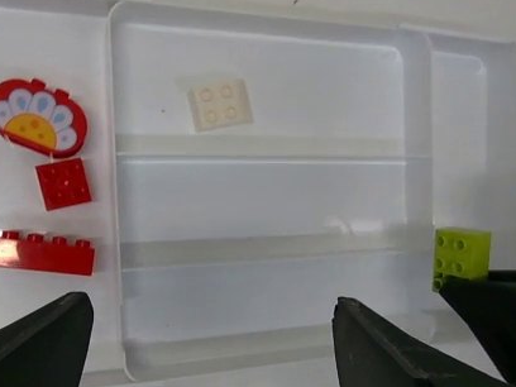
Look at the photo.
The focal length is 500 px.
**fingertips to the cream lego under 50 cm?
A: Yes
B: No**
A

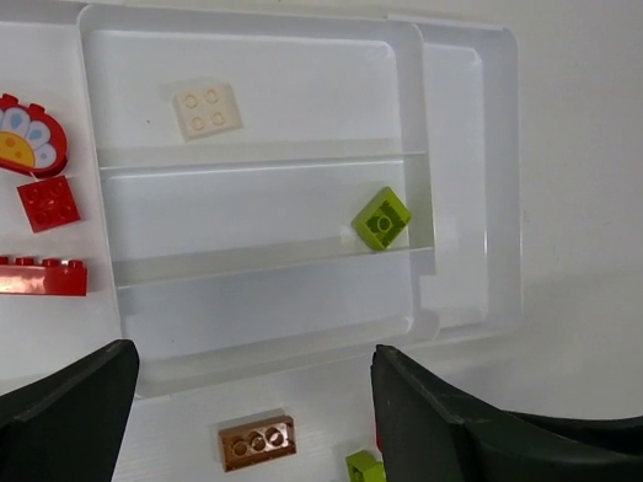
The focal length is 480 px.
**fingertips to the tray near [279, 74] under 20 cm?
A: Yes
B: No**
B

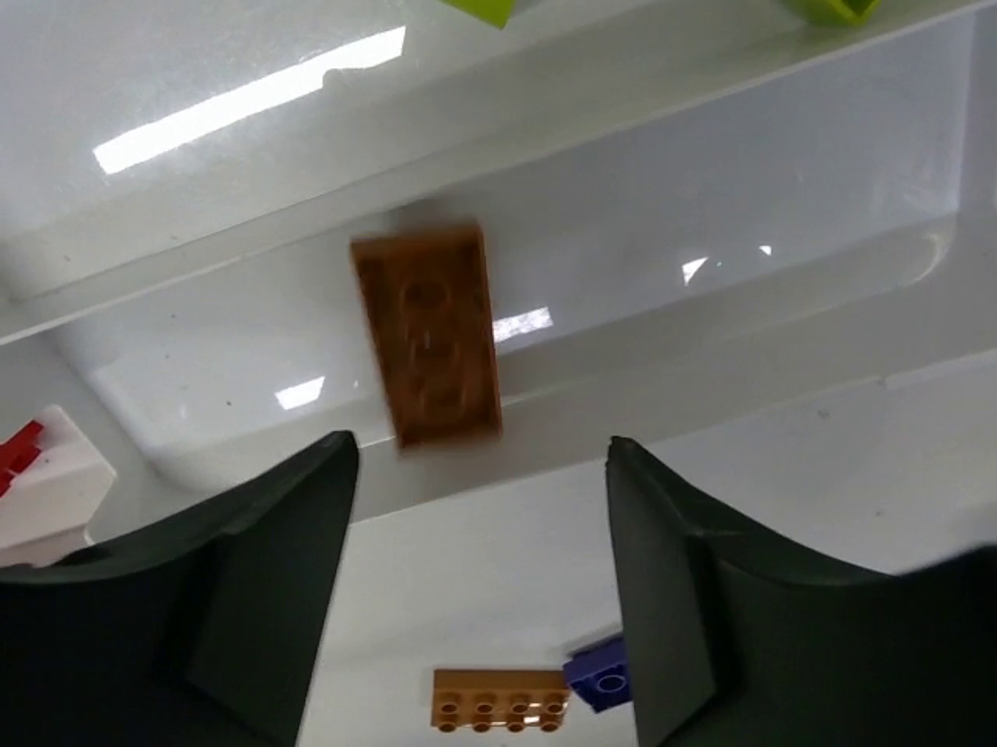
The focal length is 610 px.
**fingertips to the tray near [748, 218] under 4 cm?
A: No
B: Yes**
A

